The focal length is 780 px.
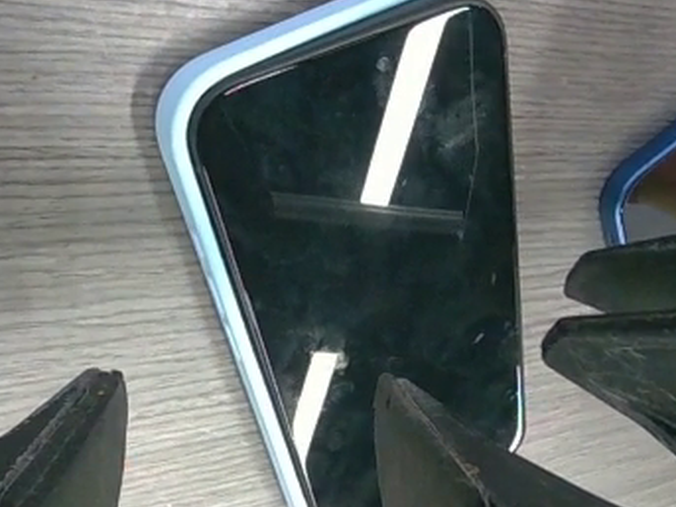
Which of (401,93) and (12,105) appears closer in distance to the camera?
(12,105)

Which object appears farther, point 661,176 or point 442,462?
point 661,176

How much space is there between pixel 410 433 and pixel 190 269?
0.078 m

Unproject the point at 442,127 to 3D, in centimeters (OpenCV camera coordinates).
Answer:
(2.3, -2.9, 18.2)

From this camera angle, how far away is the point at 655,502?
1.195 ft

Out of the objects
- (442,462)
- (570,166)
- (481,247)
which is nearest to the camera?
(442,462)

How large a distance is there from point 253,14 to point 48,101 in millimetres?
45

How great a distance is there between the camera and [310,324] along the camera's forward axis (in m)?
0.186

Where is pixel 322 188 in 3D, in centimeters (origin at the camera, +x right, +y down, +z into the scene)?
(-0.4, -1.4, 17.1)

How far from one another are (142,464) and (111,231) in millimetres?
67

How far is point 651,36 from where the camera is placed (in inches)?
8.90

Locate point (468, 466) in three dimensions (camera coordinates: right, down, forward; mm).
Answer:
(16, 26, 96)

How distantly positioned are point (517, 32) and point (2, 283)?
0.445 ft

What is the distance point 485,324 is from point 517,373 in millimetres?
27

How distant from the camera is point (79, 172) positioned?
152 mm

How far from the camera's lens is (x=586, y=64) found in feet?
0.711

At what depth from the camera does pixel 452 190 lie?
19.2 cm

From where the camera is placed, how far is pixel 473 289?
0.690ft

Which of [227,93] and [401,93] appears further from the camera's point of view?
[401,93]

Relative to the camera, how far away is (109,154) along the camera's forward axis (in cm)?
15.4

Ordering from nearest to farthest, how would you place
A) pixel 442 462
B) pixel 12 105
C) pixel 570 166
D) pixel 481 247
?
pixel 442 462, pixel 12 105, pixel 481 247, pixel 570 166

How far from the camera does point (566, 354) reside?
0.189 meters

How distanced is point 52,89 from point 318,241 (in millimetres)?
66
